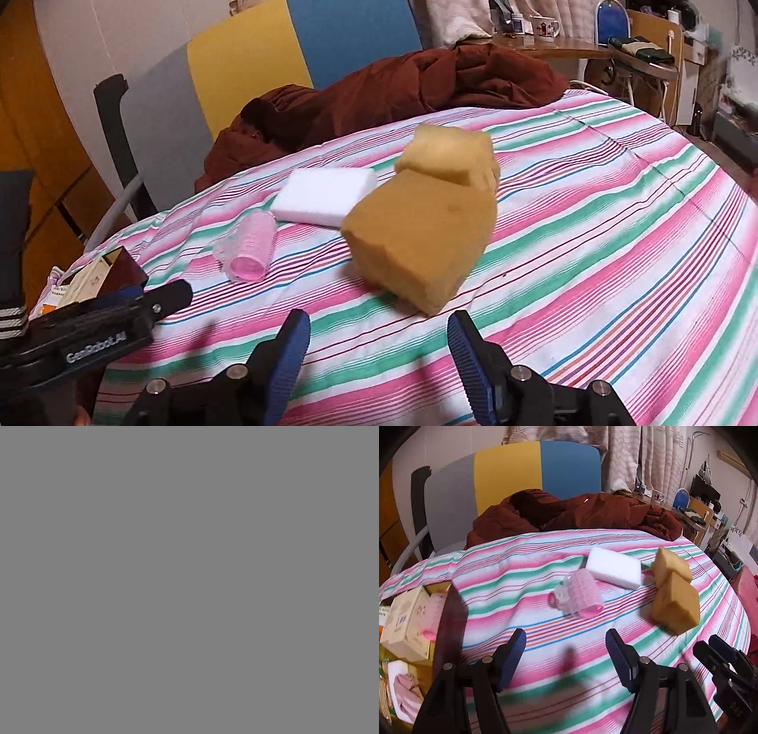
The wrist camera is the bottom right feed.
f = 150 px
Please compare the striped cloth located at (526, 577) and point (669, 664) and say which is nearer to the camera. point (669, 664)
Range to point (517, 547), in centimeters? 27.3cm
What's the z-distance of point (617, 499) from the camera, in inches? 15.0in
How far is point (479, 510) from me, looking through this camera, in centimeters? 60.7cm
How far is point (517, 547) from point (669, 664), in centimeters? 33.3cm
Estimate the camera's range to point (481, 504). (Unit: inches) 23.2in
